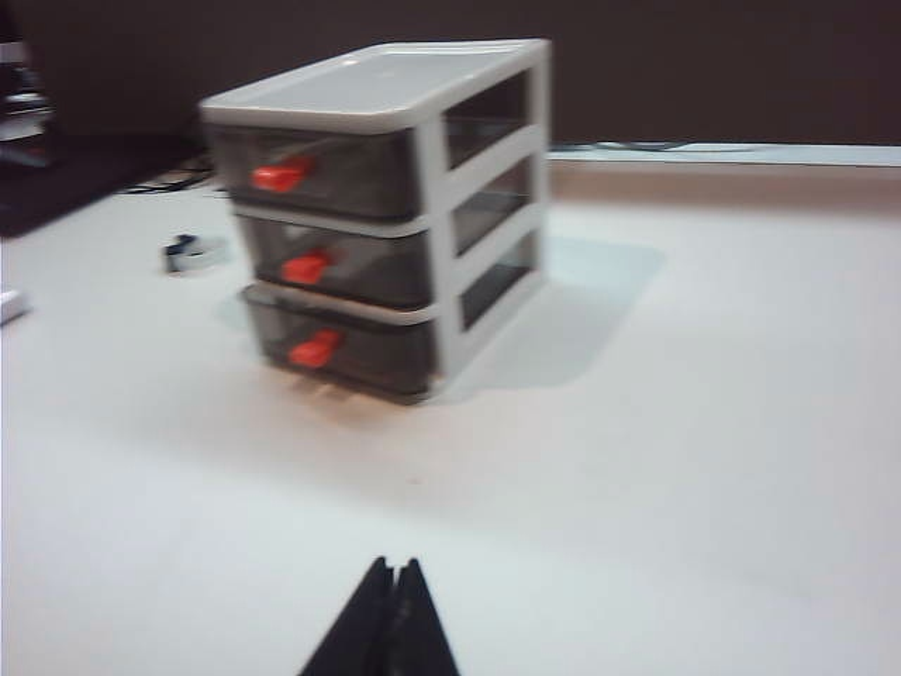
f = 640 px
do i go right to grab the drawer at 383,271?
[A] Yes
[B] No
[B]

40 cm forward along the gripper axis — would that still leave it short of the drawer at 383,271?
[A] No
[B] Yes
[A]

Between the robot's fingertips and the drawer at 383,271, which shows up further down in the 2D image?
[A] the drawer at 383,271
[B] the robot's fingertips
[B]

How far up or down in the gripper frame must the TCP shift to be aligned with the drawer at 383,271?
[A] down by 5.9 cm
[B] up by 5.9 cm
[A]

